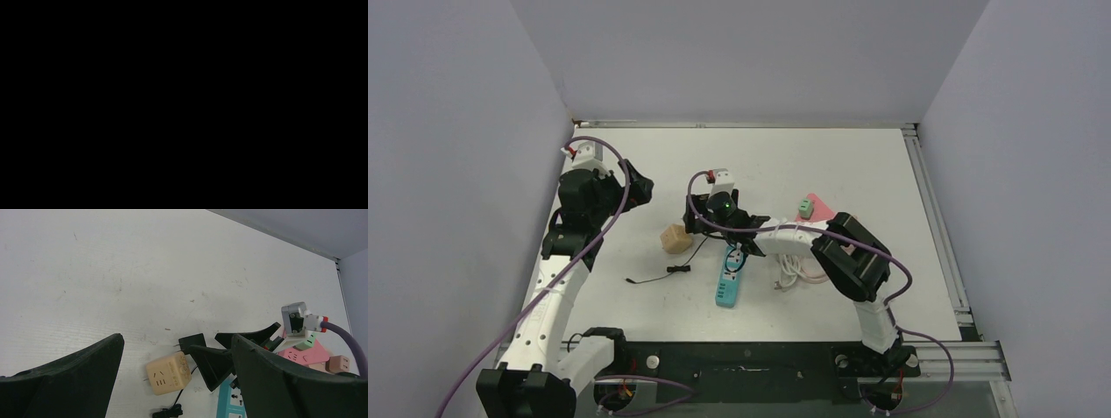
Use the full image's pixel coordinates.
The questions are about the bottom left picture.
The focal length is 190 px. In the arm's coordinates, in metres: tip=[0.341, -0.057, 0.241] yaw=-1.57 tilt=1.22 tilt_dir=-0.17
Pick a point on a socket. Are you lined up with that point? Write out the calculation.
Socket: at (168, 373)
Going straight down, the gripper lands at: (128, 357)
Error right in the picture ≈ 0.055 m
Error up in the picture ≈ -0.029 m
Picture right, in the arm's axes = (cos(yaw), sin(yaw)) = (cos(-1.57), sin(-1.57)) = (0.001, -1.000)
Picture up, in the arm's axes = (-sin(yaw), cos(yaw)) = (1.000, 0.001)
Move = error right * picture right + error up * picture up = 0.055 * (0.001, -1.000) + (-0.029) * (1.000, 0.001) = (-0.029, -0.055) m
Target = tip + move = (0.341, -0.057) + (-0.029, -0.055) = (0.312, -0.112) m
Length of the move = sqrt((-0.029)^2 + (-0.055)^2) = 0.062 m
Lined up (within 0.02 m)? 0.062 >= 0.02, so no
